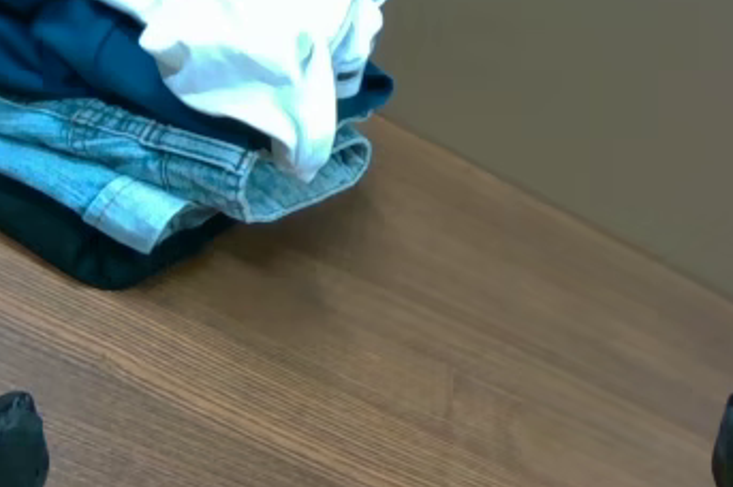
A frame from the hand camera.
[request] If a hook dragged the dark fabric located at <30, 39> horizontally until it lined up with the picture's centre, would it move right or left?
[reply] right
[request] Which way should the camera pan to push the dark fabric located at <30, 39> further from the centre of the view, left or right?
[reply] right
